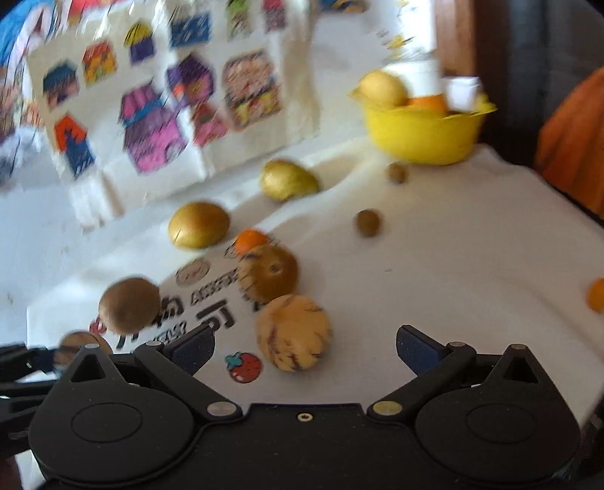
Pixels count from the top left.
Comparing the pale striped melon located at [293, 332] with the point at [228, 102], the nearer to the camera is the pale striped melon located at [293, 332].
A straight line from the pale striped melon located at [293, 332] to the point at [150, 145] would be 0.284 m long.
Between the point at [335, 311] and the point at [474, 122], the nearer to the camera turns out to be the point at [335, 311].
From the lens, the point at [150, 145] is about 0.286 m away.
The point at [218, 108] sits 0.303 m from the camera.
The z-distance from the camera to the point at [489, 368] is 0.073 m.
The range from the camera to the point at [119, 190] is 0.289 m.
